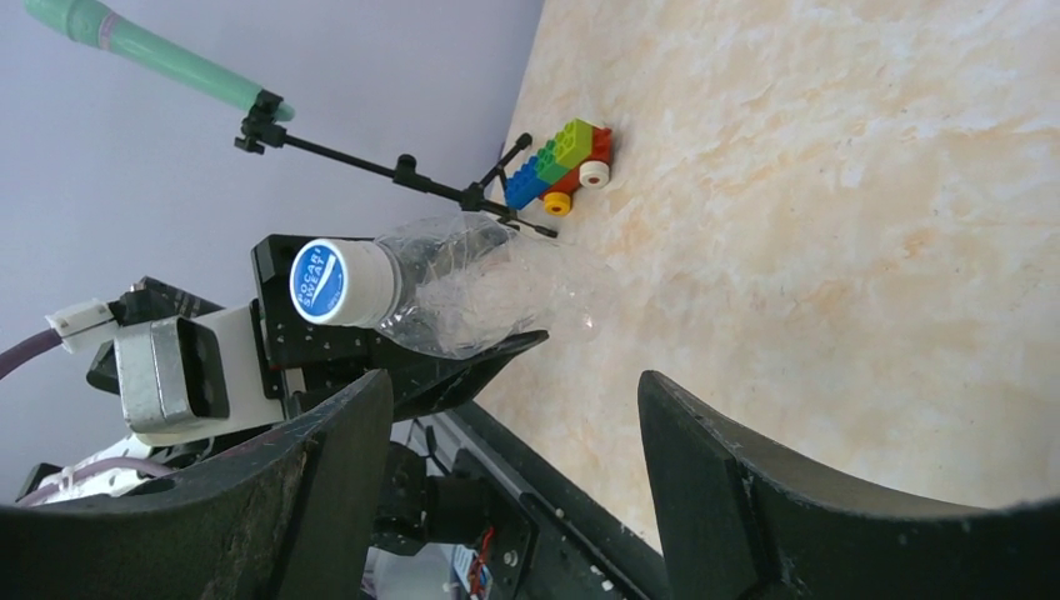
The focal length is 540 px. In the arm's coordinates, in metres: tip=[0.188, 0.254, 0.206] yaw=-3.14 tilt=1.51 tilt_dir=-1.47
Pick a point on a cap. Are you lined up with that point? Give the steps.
Cap: pixel (344, 290)
Where the gripper would land if lowered vertically: (908, 476)
Offset right in the image ≈ -0.036 m
Offset up in the image ≈ 0.035 m
Image right, in the arm's axes = (cos(yaw), sin(yaw)) = (cos(-3.14), sin(-3.14)) = (-1.000, -0.002)
Image up, in the arm's axes = (-sin(yaw), cos(yaw)) = (0.002, -1.000)
Move = offset right × image right + offset up × image up = -0.036 × (-1.000, -0.002) + 0.035 × (0.002, -1.000) = (0.036, -0.035) m
New position = tip + move = (0.188, 0.254) + (0.036, -0.035) = (0.224, 0.219) m
Distance to move = √(0.036² + (-0.035)²) = 0.050 m
Lined up (within 0.02 m)? 0.050 ≥ 0.02, so no
